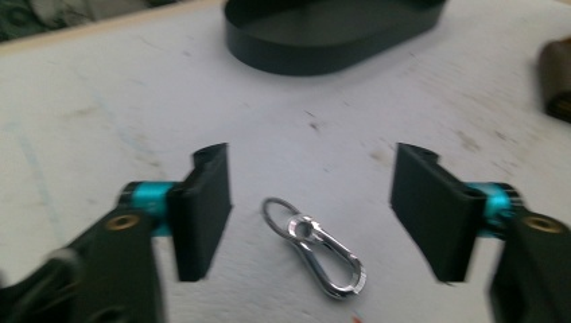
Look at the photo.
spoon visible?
No

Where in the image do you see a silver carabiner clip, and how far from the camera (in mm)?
(313,245), 158 millimetres

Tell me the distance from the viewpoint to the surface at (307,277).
Its depth is about 147 millimetres.

